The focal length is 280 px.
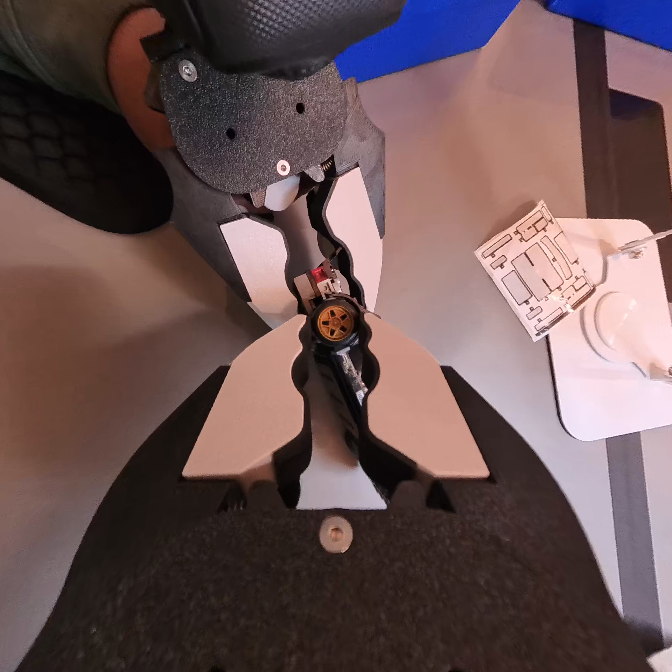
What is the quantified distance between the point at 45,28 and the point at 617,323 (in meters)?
0.47

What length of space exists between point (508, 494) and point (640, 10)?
57.0cm

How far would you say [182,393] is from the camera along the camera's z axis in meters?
0.20

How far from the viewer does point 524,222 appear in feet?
0.89

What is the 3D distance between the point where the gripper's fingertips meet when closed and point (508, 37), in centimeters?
40.2

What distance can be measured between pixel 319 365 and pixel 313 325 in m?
0.06

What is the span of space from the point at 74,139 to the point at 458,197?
30.6cm

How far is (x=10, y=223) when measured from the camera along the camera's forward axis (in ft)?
0.63

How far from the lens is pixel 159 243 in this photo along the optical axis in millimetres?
211

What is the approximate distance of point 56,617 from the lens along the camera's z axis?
44mm

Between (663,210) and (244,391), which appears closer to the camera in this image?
(244,391)

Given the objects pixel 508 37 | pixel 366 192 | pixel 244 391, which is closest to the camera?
pixel 244 391

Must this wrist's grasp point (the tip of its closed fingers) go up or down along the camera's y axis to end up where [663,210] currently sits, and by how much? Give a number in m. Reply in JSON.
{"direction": "up", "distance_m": 0.141}

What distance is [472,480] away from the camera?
0.06 meters

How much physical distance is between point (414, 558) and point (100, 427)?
0.23m

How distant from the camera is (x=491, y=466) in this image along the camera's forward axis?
2.53 inches

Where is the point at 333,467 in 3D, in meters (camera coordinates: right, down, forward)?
(-0.002, 0.105, 0.224)

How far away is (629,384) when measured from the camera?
0.29 meters

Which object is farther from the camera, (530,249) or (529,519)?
(530,249)

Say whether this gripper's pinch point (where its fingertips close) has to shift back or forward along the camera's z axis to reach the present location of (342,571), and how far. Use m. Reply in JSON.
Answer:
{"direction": "back", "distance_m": 0.099}

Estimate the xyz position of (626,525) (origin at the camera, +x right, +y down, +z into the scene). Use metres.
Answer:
(0.290, 0.189, 0.281)

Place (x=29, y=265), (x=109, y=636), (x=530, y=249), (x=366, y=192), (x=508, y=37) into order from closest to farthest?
(x=109, y=636), (x=366, y=192), (x=29, y=265), (x=530, y=249), (x=508, y=37)

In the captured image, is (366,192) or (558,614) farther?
(366,192)

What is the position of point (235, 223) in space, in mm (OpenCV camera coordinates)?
(-46, -52, 130)

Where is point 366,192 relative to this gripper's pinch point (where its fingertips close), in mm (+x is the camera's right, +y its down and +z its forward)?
(16, -66, 1)

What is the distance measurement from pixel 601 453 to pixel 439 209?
0.959ft

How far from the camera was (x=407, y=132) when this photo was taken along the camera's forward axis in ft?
0.88
